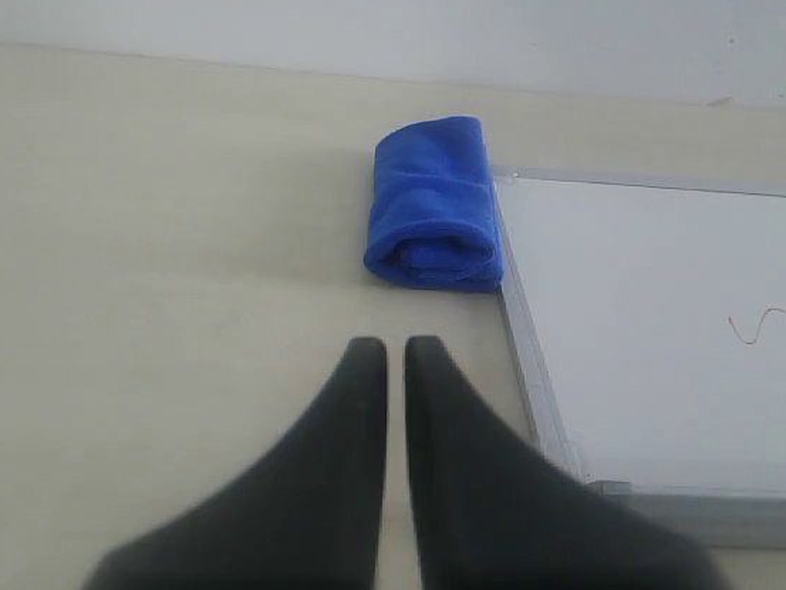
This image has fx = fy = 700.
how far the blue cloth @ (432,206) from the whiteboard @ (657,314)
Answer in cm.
15 cm
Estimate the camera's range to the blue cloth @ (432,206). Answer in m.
0.42 m
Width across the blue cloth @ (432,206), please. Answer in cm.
8 cm
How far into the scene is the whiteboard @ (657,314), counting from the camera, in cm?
43 cm
